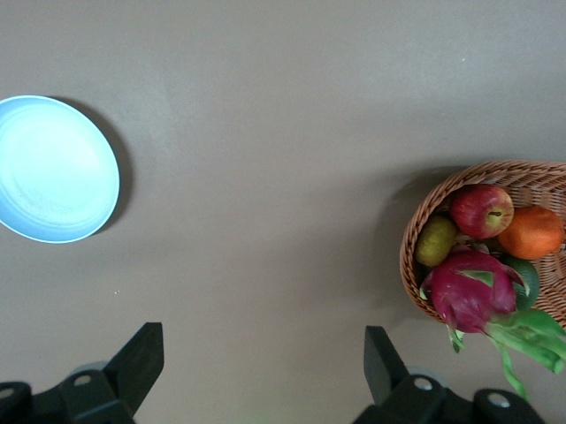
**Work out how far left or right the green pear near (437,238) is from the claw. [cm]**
I need to move sideways to line up with the green pear near (437,238), and the move is 20.8 centimetres to the right.

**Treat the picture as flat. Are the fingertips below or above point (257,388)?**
The fingertips appear above point (257,388) in the picture.

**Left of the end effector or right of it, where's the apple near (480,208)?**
For alignment with the apple near (480,208), the direction of travel is right.

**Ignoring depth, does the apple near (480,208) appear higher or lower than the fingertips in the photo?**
In the photo, the apple near (480,208) appears higher than the fingertips.

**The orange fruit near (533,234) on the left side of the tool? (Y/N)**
N.

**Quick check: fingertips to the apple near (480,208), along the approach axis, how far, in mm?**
The gripper's remaining advance to be level with the apple near (480,208) is 267 millimetres.

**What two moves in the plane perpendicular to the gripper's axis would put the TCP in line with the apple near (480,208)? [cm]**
To line the gripper up with the apple near (480,208) in its own frame, it should move 25.3 centimetres to the right and 4.9 centimetres up.

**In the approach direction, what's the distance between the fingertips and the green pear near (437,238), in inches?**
Only counting the approach direction, the green pear near (437,238) is forward of the fingertip plane by 11.2 inches.

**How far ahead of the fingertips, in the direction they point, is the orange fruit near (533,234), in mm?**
Along the gripper's pointing direction, the orange fruit near (533,234) lies ahead of the fingertips by 286 millimetres.

